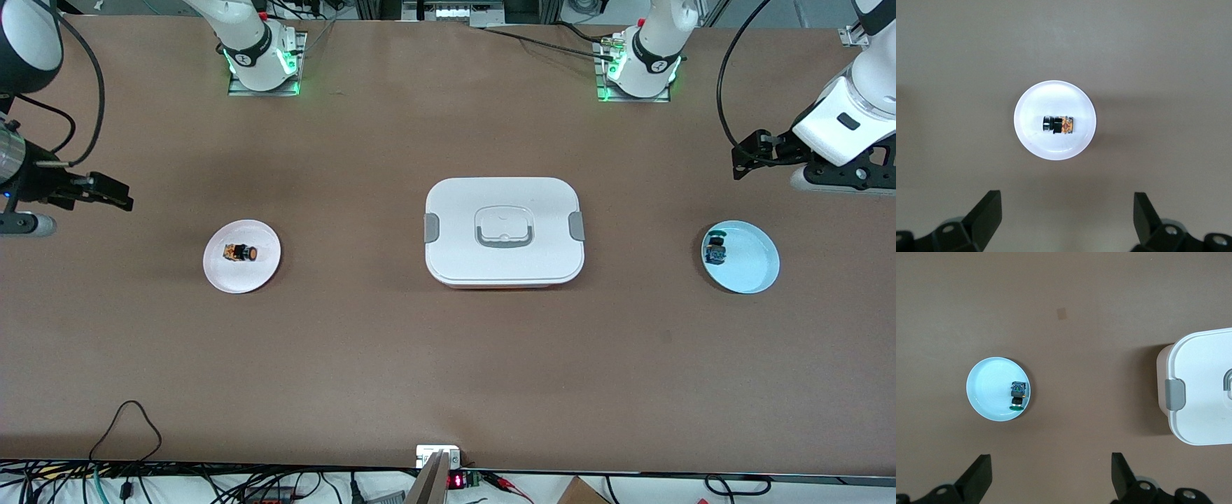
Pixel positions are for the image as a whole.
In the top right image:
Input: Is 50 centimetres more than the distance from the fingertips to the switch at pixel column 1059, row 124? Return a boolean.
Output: true
